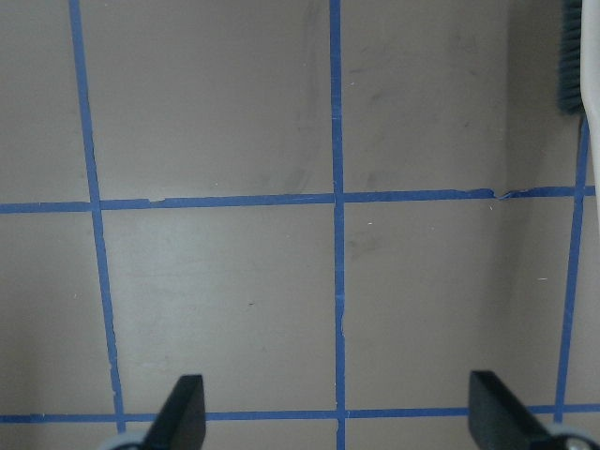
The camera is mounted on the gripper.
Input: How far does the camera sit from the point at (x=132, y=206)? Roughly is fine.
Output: Roughly 44 centimetres.
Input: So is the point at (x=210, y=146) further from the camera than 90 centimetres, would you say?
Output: no
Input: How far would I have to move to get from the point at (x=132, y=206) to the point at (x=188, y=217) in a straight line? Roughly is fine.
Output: I get 6 centimetres.
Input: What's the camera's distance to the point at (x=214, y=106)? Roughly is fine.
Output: It's about 42 centimetres away.
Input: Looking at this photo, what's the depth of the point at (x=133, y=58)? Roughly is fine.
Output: 41 centimetres.
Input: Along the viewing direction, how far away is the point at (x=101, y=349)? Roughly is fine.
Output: Roughly 47 centimetres from the viewpoint.
